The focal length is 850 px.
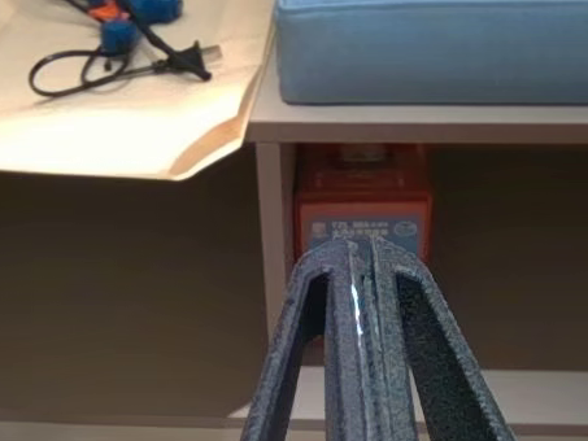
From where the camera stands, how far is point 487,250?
1.04 meters

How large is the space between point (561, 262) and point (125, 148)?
2.020 feet

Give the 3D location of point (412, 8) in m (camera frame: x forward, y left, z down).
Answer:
(0.614, -0.084, -0.149)

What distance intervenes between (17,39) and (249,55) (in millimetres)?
211

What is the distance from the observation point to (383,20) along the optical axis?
61.9 cm

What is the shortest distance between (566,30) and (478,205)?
1.663 feet

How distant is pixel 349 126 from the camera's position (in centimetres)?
64.8

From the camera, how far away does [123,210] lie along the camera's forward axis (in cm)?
111.4

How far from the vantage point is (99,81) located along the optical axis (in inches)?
27.08

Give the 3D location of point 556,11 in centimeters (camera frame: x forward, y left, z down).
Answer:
(61.2, -18.5, -14.6)

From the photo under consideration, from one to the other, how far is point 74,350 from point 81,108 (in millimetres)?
376

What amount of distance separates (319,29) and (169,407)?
17.50 inches

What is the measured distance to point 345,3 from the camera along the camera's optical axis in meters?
0.62

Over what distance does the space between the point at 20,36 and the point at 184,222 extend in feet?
1.26

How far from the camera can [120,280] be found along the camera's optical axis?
1016 mm

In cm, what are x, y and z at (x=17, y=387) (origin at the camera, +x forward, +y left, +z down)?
(90.0, 29.8, 18.0)

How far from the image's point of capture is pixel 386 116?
0.65m

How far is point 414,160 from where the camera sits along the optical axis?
0.88 metres
